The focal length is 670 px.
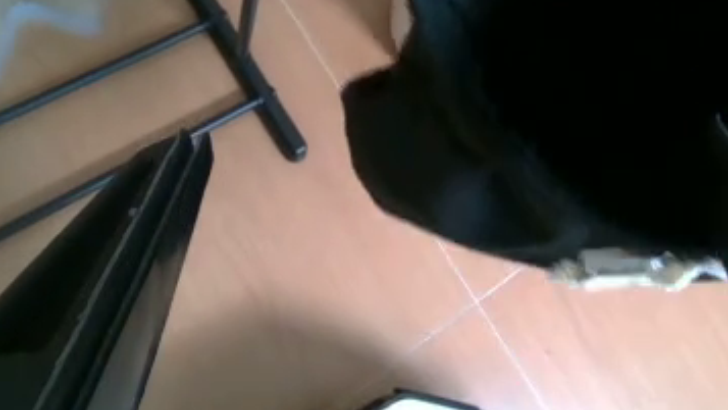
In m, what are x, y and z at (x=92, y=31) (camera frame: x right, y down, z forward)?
(-0.451, -0.290, 1.115)

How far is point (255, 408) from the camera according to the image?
40.48 inches

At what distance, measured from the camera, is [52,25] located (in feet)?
3.615

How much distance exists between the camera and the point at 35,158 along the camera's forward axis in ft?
3.432

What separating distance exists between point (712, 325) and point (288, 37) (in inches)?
38.07

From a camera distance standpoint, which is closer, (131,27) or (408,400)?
(408,400)

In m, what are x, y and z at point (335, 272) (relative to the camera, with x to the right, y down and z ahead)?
(-0.045, 0.111, 1.108)

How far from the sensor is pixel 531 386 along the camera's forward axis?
1133 mm

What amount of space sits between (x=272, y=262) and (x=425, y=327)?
0.277 m

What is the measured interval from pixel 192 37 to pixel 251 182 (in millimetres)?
277

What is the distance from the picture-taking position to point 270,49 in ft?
3.863

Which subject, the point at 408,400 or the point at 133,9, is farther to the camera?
the point at 133,9

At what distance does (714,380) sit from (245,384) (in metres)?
0.858

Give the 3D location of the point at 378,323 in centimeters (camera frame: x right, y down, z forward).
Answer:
(2.6, 19.5, 110.2)

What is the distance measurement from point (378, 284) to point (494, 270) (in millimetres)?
217

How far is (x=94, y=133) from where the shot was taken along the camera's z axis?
107.5cm

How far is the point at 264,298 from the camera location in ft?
3.515

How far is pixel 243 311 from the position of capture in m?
1.060

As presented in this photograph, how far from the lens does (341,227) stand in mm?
1128

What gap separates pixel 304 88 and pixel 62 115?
1.294ft
